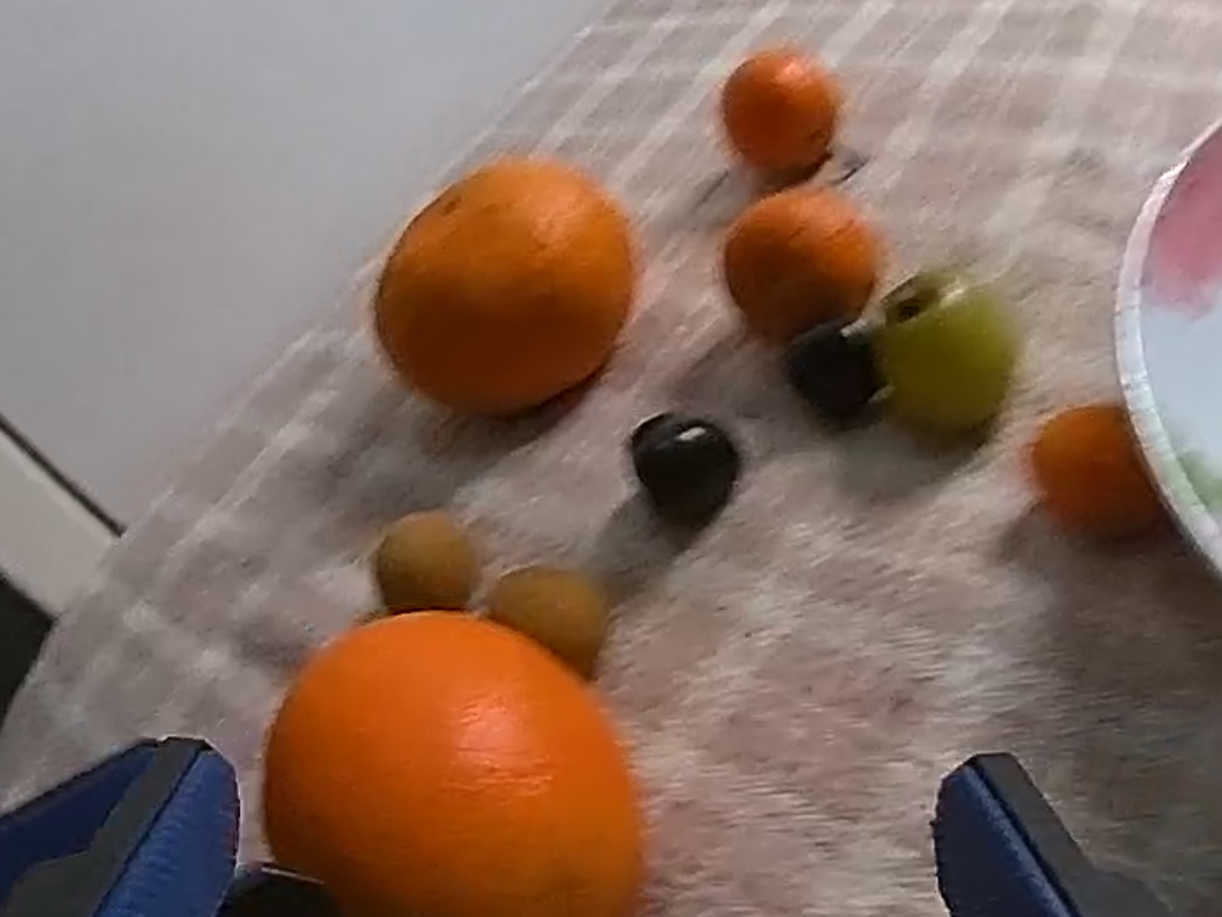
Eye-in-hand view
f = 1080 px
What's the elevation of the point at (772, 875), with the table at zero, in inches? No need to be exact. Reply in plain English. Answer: Its height is 0 in.
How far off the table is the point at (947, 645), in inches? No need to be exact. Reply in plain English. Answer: It's 0 in up.
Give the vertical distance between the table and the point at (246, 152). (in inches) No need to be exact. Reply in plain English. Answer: Its height is 2 in.
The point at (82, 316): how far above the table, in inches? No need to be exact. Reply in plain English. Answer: Its height is 2 in.
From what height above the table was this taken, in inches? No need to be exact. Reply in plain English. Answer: It's 7 in up.
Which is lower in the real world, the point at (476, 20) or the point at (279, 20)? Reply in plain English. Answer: The point at (476, 20) is lower.
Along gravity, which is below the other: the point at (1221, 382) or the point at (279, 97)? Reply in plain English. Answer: It's the point at (1221, 382).
